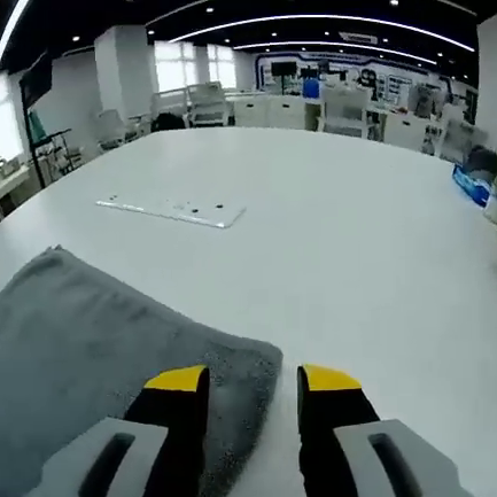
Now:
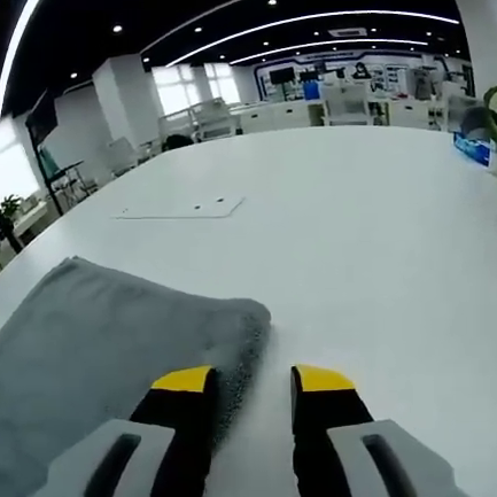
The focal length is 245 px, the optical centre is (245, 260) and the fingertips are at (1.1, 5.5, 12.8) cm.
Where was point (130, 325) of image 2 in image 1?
[126, 347]
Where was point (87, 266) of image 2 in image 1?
[73, 263]
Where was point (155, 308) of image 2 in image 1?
[154, 329]
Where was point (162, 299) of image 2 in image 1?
[163, 321]
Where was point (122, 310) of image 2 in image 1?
[117, 327]
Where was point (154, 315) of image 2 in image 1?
[153, 338]
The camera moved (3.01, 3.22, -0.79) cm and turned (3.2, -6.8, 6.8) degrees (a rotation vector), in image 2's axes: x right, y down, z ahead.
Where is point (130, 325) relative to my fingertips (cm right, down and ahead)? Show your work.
Match in image 1: (126, 347)
Lens distortion: too large to triangulate
Depth ≈ 17.0 cm
Right of the camera ≈ -9.0 cm
Down from the camera ≈ 5.0 cm
From the fingertips = (right, down, depth) - fingertips = (-9.0, 5.0, 17.0) - (1.1, 5.5, 12.8) = (-10.1, -0.5, 4.2) cm
If I closed now, would that point be between the fingertips? no
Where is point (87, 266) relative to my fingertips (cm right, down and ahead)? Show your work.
Match in image 1: (73, 263)
Lens distortion: too large to triangulate
Depth ≈ 27.1 cm
Right of the camera ≈ -20.6 cm
Down from the camera ≈ 0.8 cm
From the fingertips = (right, down, depth) - fingertips = (-20.6, 0.8, 27.1) - (1.1, 5.5, 12.8) = (-21.7, -4.7, 14.3) cm
If I closed now, would that point be between the fingertips? no
